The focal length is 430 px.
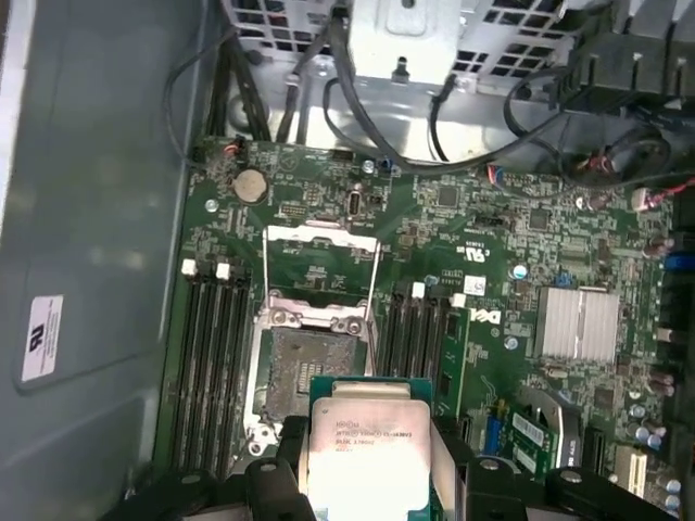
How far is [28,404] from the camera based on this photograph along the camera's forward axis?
0.499 feet

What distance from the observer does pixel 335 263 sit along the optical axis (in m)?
0.27

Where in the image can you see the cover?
(324, 232)

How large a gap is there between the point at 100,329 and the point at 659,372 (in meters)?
0.32

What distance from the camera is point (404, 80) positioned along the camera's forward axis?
0.19 m

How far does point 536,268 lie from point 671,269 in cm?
8.4

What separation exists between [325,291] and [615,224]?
0.19 metres

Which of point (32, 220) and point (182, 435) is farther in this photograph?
point (182, 435)

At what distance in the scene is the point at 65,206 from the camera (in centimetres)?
15.4

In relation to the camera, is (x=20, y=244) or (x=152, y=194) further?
(x=152, y=194)

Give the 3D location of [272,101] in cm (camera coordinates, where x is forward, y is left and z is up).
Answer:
(29.0, 4.9, 11.1)

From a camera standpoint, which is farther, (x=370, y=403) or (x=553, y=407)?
(x=553, y=407)

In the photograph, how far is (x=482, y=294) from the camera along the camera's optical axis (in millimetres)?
266

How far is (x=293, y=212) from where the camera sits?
269 millimetres

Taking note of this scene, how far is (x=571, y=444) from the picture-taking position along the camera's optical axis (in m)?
0.20

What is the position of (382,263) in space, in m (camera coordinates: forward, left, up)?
(0.268, -0.023, 0.001)

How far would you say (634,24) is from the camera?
0.20 metres

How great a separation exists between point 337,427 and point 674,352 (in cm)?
23.1
